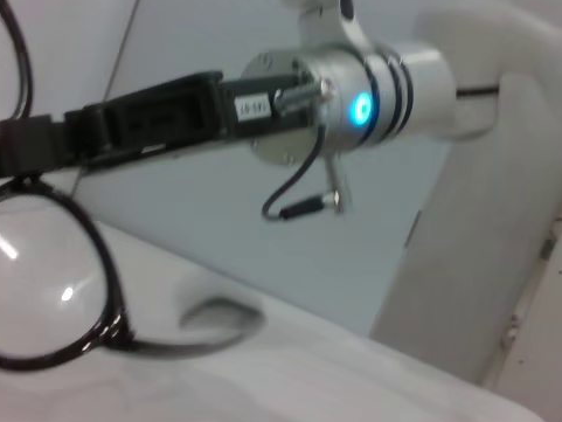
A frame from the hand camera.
point (x=491, y=244) depth value: 1.77 m
camera-to-point (x=84, y=374) distance: 0.47 m
distance point (x=529, y=151) to point (x=34, y=317): 1.43 m
point (x=529, y=151) vs point (x=34, y=317) depth delta: 1.18 m
point (x=264, y=244) depth: 0.80 m
point (x=34, y=329) observed depth: 0.50 m
measured depth of point (x=130, y=212): 0.82 m
